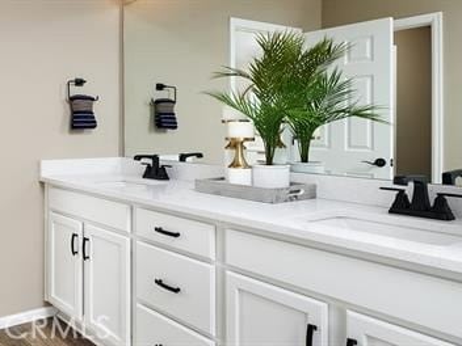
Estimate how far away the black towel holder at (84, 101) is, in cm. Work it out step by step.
Edge pixels: (81, 77), (83, 130)
Real size ≈ 28.8 cm
Size in the image = √((83 - 81)² + (130 - 77)²) = 53 px
Focal length ≈ 530 px
Distance from the camera = focal length · real size / size in the image = 530 · 28.8 / 53 = 288.0 cm
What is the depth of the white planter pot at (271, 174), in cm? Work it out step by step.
Edge pixels: (252, 176), (290, 176)
Real size ≈ 14.4 cm
Size in the image = 290 - 252 = 38 px
Distance from the camera = focal length · real size / size in the image = 530 · 14.4 / 38 = 200.8 cm
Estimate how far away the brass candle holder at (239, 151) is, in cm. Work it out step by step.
Edge pixels: (238, 137), (238, 168)
Real size ≈ 13.2 cm
Size in the image = 168 - 137 = 31 px
Distance from the camera = focal length · real size / size in the image = 530 · 13.2 / 31 = 225.7 cm
